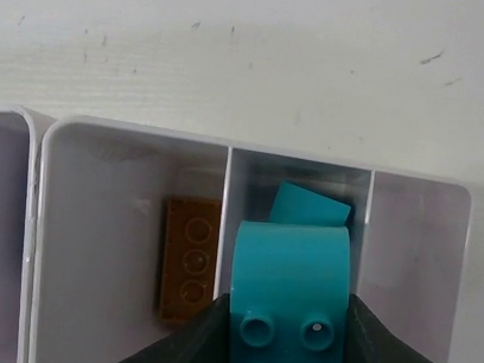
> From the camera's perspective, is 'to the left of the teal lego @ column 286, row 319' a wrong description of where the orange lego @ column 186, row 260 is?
no
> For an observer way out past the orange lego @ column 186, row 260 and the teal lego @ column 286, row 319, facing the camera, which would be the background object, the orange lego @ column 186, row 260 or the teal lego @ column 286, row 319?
the teal lego
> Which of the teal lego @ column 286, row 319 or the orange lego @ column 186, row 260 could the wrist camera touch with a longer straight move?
the orange lego
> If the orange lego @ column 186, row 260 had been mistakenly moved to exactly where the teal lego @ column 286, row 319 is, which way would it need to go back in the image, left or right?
left
